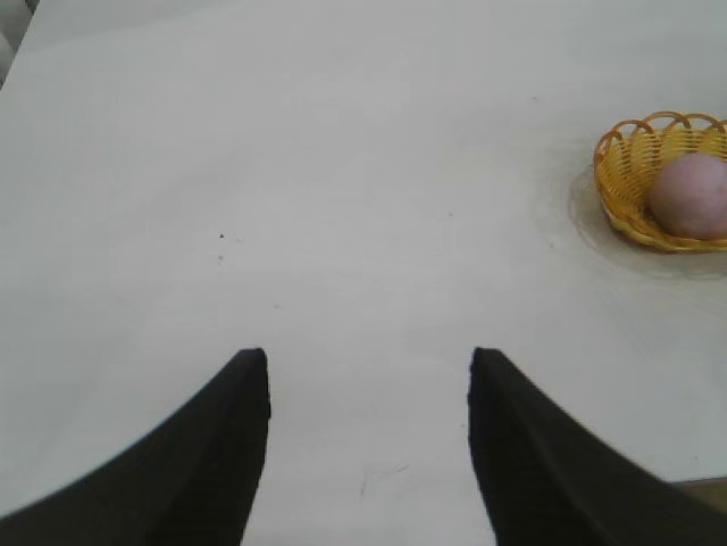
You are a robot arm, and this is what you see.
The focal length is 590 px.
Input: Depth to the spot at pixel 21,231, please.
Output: About 425 mm
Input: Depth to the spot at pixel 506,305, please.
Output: About 397 mm
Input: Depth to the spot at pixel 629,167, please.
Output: About 438 mm
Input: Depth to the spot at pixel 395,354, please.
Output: About 374 mm
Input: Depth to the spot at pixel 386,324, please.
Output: About 387 mm
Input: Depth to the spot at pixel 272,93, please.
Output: About 519 mm
